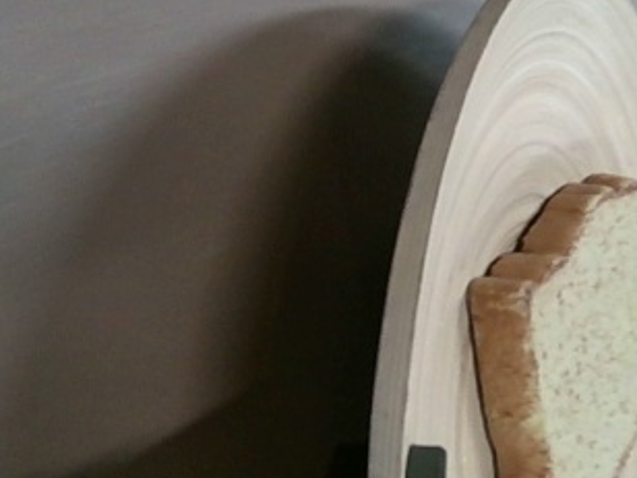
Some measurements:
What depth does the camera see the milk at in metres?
not found
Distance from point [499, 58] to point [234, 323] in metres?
~0.096 m
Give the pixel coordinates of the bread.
[596, 338]
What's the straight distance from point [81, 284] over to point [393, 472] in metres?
~0.078 m
